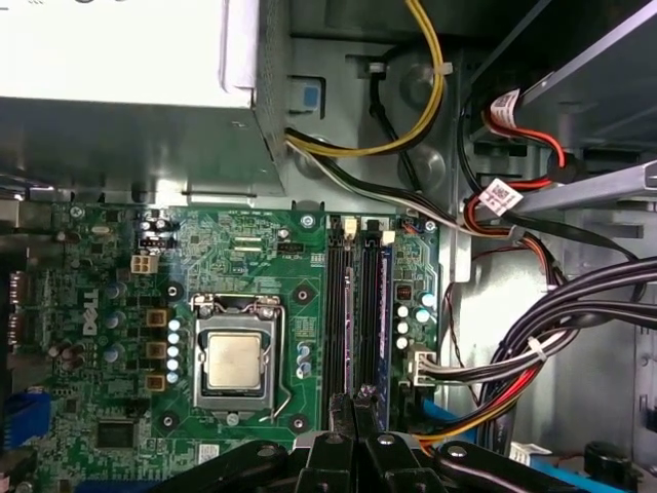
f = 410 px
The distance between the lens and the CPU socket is 9in.
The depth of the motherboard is 9in.
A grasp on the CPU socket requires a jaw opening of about 2in.
